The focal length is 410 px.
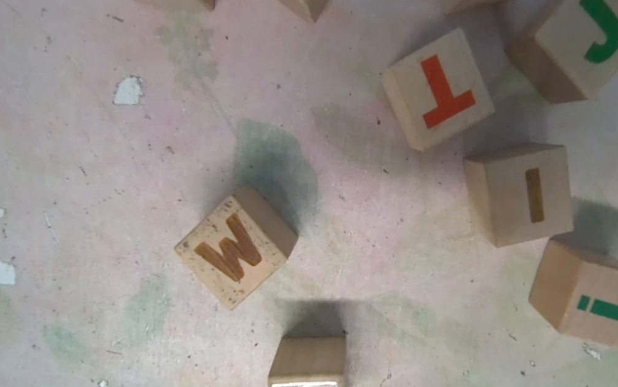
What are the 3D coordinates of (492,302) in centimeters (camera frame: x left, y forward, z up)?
(-8.4, 17.7, -4.6)

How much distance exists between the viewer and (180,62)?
0.579 ft

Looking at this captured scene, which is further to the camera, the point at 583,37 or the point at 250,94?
the point at 250,94

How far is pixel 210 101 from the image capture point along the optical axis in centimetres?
17.7

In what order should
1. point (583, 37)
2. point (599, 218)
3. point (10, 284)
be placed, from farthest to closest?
point (10, 284), point (599, 218), point (583, 37)

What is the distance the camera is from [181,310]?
0.192 m

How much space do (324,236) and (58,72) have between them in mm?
121

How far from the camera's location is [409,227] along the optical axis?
0.579ft

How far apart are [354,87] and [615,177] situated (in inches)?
4.65

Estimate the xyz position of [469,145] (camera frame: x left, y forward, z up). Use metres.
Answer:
(-0.068, 0.169, 0.018)

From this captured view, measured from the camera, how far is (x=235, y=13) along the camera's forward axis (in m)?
0.172

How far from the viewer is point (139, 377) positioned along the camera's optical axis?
198mm

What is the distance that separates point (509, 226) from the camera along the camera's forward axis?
144 mm

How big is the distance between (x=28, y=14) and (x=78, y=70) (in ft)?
0.083

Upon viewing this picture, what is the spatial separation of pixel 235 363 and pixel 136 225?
0.072 meters

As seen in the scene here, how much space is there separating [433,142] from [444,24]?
0.051m

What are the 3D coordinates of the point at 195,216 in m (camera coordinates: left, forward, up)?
(0.047, 0.185, -0.010)

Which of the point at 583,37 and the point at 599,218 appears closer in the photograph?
the point at 583,37

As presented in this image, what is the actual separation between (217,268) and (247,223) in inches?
0.76

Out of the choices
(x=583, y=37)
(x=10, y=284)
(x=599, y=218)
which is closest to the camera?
(x=583, y=37)

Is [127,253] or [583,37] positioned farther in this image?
[127,253]

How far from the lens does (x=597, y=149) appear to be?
0.538ft

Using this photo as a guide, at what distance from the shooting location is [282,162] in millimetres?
178
